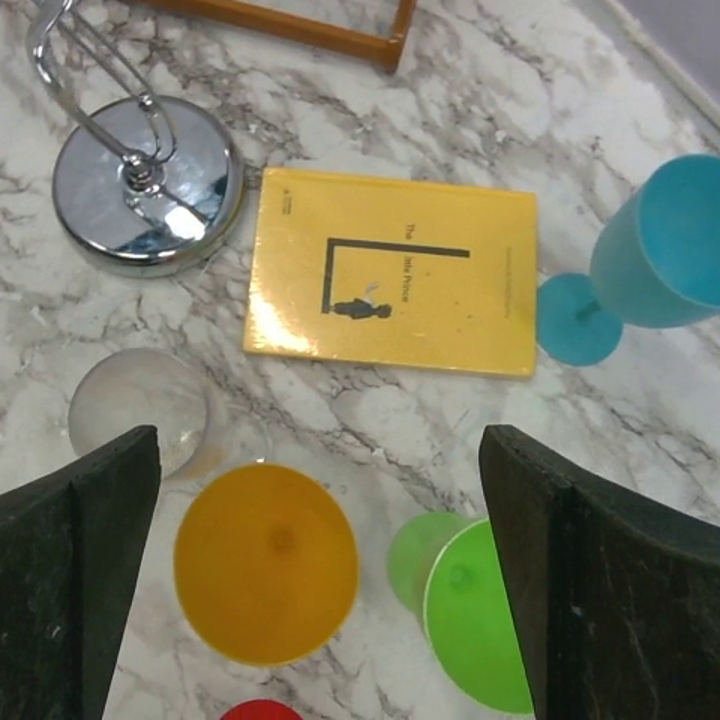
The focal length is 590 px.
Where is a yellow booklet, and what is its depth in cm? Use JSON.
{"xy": [377, 270], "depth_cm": 44.5}
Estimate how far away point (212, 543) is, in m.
0.258
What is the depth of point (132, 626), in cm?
39.9
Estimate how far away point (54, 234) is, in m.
0.453
